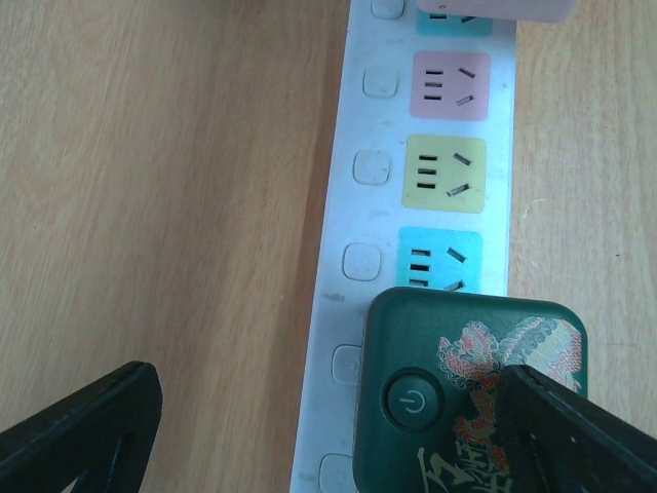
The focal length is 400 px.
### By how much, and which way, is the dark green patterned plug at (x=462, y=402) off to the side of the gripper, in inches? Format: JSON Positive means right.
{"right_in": 1.3}

